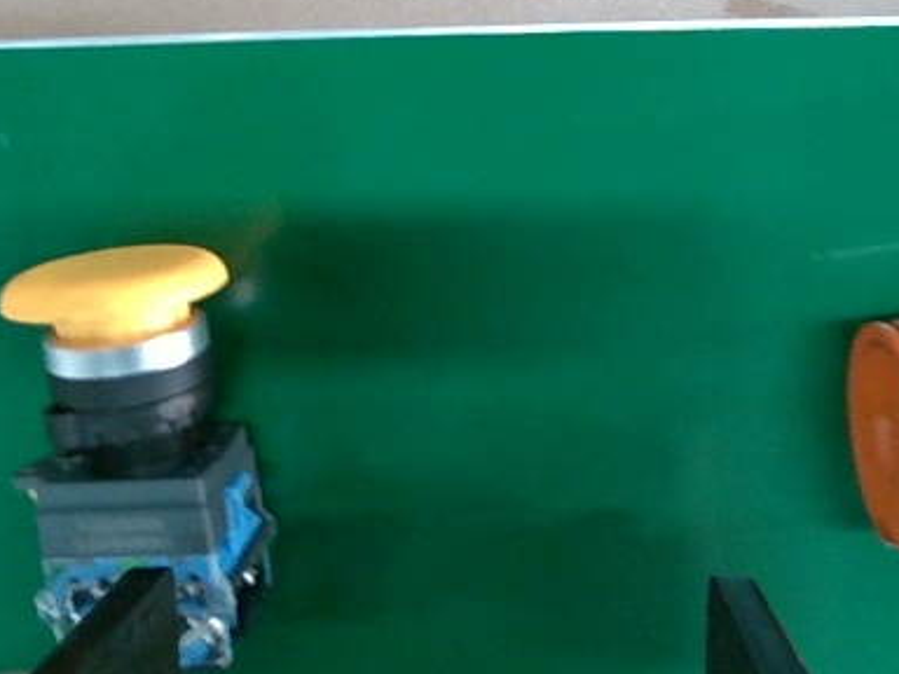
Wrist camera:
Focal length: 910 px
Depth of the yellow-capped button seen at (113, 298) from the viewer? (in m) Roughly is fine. Looks like 0.16 meters.
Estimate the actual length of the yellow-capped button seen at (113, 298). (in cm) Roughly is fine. About 4 centimeters.
